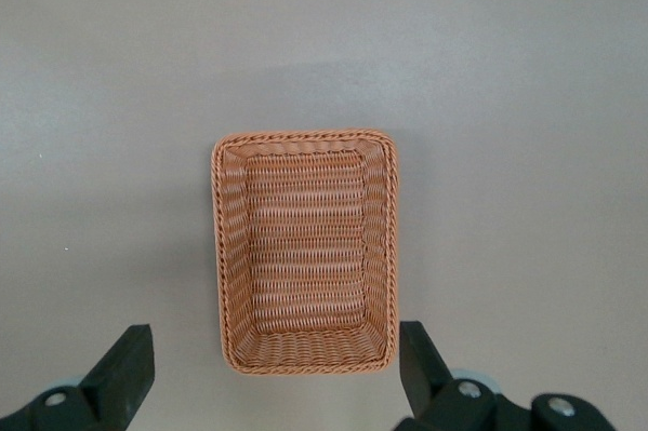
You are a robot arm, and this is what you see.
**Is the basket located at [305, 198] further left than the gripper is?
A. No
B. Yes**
A

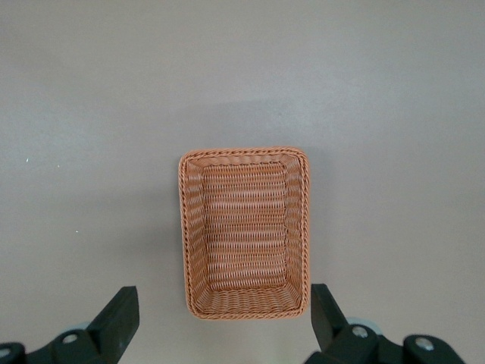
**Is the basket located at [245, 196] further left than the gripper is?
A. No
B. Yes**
A

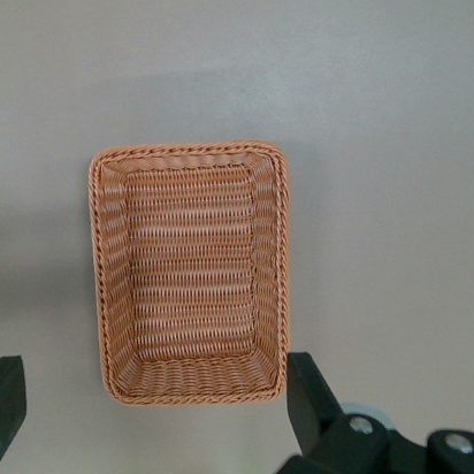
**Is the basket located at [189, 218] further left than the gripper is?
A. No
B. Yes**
A

